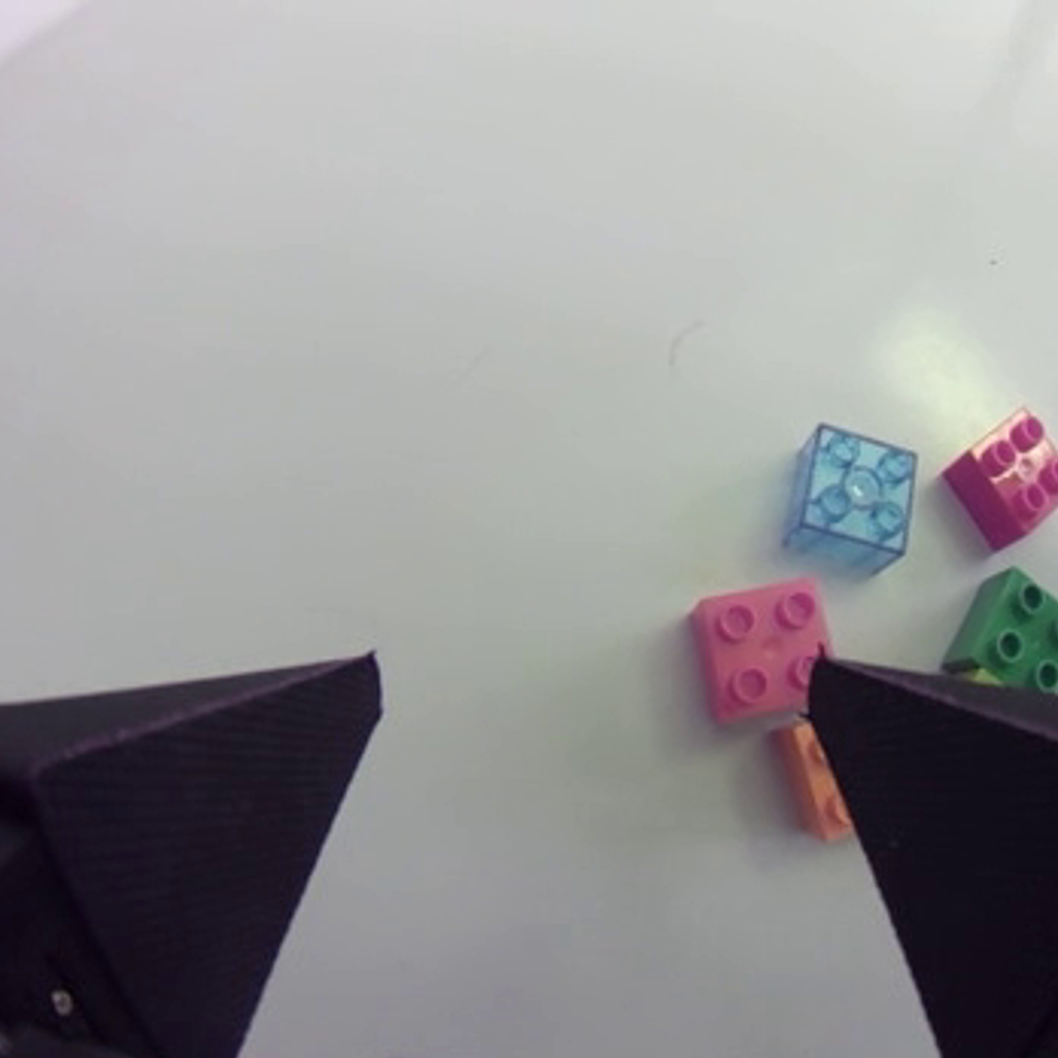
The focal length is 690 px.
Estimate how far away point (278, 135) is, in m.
0.26
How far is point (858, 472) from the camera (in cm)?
17.8
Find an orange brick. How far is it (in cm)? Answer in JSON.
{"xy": [807, 770], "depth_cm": 15.4}
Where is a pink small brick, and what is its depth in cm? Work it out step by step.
Location: (758, 624)
Opposite edges: (752, 591), (776, 711)
Apparent size = √((776 - 752)² + (711 - 591)²) = 122 px
True size ≈ 3.0 cm
Distance from the camera = focal length × true size / apparent size = 690 × 3.0 / 122 = 17.0 cm
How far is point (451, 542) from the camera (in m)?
0.19
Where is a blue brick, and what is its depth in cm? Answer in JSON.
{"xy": [852, 469], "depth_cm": 17.9}
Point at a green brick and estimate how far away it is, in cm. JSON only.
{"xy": [1016, 639], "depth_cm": 15.8}
